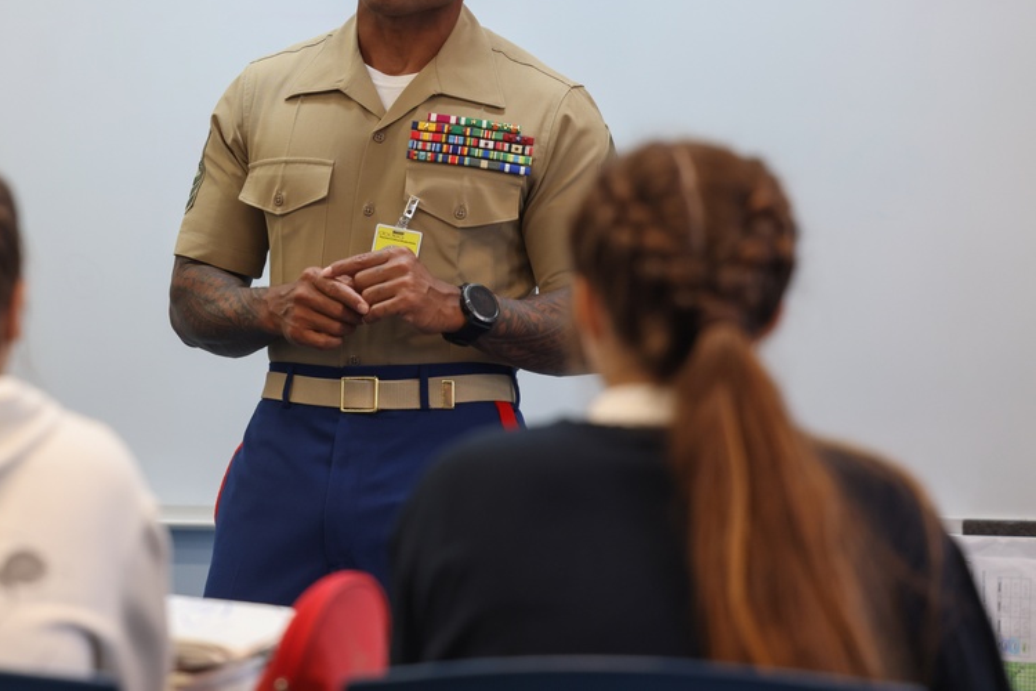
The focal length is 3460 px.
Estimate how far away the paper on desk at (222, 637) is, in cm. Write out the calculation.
Edge pixels: (167, 602), (292, 615)
True span ≈ 12.4 cm
Span in pixels = sqrt((292 - 167)^2 + (615 - 602)^2) = 126 px
Depth = focal length * true span / span in pixels = 3460 * 12.4 / 126 = 340.5 cm
